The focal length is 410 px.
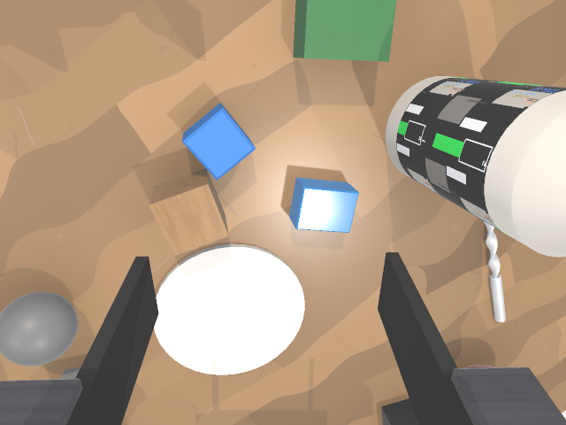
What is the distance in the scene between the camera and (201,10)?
7.98 inches

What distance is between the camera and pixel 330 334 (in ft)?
0.964

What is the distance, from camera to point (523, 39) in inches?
9.50

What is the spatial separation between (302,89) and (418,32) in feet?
0.240

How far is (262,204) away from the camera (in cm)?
24.7

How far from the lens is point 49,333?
21.2 centimetres

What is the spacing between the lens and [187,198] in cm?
20.4

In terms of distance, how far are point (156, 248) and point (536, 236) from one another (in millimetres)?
194

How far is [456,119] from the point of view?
184 mm

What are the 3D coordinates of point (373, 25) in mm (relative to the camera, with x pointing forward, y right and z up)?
(198, 44, 91)

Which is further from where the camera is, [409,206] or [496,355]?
[496,355]

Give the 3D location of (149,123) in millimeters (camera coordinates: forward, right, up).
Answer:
(217, -71, 48)

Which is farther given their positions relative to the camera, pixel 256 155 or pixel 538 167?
pixel 256 155

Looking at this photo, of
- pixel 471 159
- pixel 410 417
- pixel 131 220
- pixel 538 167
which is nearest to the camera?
pixel 538 167

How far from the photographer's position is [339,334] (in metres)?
0.295

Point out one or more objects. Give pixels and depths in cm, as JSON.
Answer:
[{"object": "bottle", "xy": [488, 152], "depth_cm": 15.9}, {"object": "coaster", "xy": [228, 309], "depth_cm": 26.4}, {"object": "cube", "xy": [217, 142], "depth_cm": 20.2}, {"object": "block", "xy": [323, 205], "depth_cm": 23.2}, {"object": "ball", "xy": [37, 328], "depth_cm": 20.9}]

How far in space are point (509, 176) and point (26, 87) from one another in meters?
0.221

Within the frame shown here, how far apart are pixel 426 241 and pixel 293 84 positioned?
0.466ft
